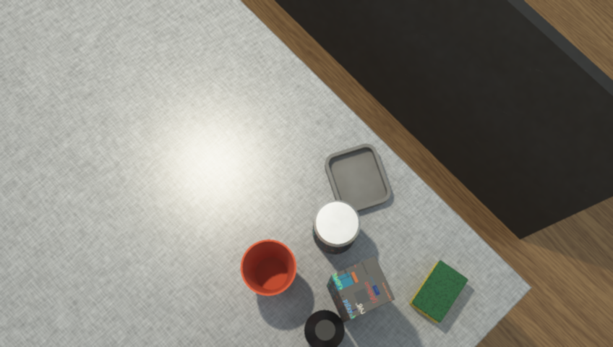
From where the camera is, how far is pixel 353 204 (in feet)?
4.050

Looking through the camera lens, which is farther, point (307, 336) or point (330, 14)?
point (330, 14)

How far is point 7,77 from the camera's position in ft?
4.222

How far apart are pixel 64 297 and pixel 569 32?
1595mm

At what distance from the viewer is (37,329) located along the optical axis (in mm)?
1187

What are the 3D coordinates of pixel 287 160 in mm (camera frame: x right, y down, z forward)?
(-34, -23, 1255)

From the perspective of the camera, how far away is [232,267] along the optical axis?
3.977 ft

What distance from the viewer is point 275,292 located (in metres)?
1.100

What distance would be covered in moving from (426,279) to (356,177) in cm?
21.0

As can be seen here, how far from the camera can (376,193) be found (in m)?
1.239

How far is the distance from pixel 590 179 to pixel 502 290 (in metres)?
0.340

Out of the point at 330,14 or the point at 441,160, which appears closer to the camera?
the point at 330,14

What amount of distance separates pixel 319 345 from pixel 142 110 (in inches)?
20.47

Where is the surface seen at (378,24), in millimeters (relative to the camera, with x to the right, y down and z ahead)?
(164, -341, 1640)

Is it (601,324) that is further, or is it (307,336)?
(601,324)

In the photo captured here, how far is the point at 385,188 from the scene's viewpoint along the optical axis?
1231 mm

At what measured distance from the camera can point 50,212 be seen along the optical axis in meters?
1.232
